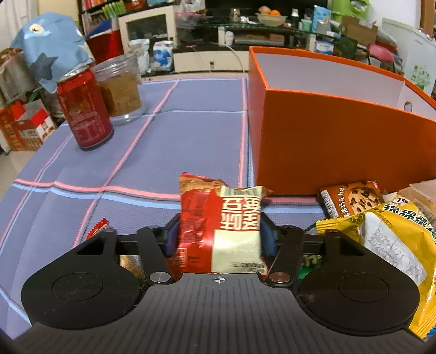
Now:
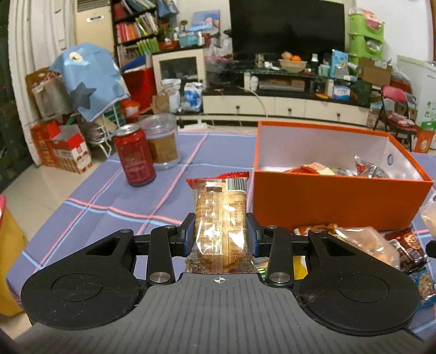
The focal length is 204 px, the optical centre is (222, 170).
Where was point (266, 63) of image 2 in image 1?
[241, 18]
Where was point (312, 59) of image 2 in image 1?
[293, 14]
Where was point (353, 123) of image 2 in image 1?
hidden
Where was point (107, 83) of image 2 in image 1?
[69, 50]
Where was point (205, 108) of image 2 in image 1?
[176, 66]
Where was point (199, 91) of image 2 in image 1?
[169, 49]
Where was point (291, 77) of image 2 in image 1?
[270, 32]
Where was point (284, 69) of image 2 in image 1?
[261, 22]
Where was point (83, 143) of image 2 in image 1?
[48, 118]
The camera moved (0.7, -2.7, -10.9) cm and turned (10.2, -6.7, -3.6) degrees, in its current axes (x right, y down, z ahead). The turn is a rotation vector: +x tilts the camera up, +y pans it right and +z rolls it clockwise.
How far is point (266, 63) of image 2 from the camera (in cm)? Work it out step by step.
In image 1: (241, 18)
Lens distortion: too large to triangulate
Estimated depth ~ 146.2 cm
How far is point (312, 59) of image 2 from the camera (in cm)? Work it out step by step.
In image 1: (293, 14)
Lens distortion: too large to triangulate
Estimated depth ~ 135.6 cm
